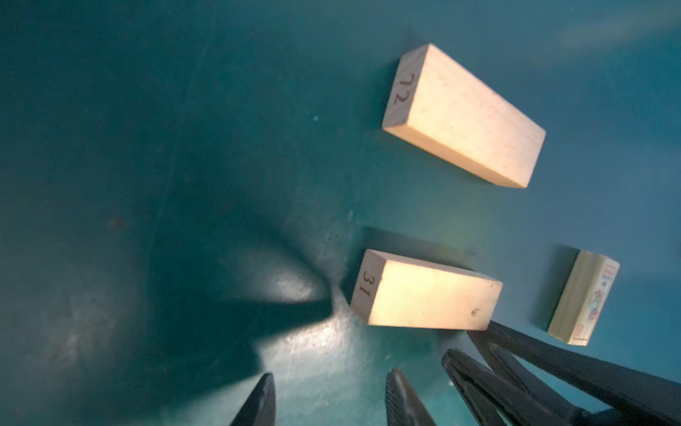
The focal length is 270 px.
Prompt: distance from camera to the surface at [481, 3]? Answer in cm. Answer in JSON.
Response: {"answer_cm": 11.3}

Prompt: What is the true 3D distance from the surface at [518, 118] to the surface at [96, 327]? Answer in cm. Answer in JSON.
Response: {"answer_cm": 16.0}

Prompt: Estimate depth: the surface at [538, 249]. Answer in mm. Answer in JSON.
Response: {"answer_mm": 168}

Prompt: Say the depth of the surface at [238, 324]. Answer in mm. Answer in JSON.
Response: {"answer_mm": 90}

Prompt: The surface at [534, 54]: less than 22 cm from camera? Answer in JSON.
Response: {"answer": true}

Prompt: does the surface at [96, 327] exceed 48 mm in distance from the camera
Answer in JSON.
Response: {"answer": true}

